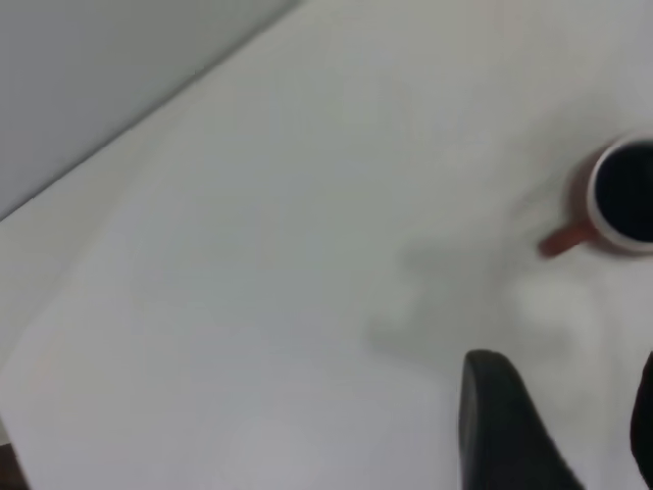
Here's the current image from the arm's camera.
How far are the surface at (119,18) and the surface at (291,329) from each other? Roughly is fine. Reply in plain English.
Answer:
Straight line: 302 millimeters.
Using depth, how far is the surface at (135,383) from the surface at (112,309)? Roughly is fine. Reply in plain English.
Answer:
78 millimeters or so.
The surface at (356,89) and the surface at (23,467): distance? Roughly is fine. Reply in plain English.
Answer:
Around 514 millimeters.
